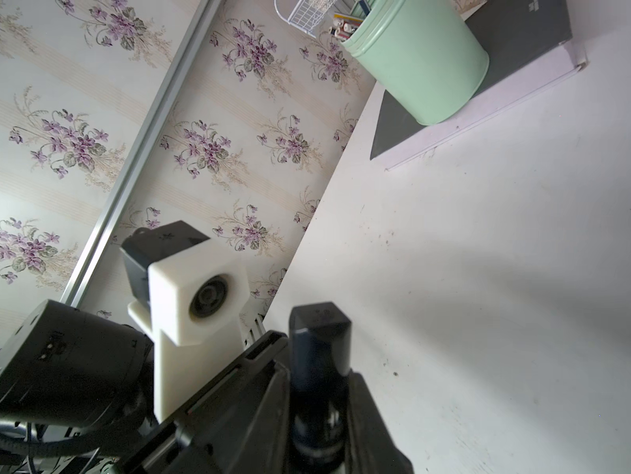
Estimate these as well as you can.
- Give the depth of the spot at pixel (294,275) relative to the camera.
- 632 mm
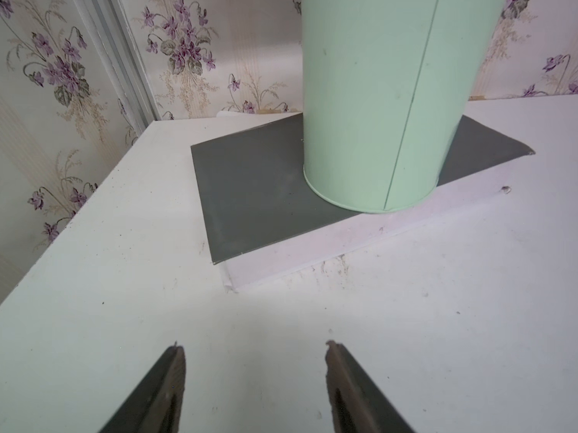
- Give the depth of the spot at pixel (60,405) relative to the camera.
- 153 mm
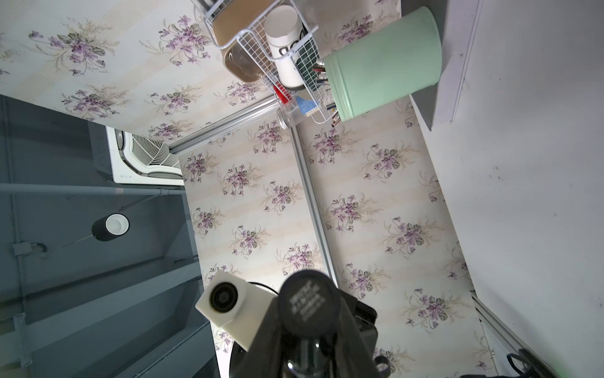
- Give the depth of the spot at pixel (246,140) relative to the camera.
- 870 mm
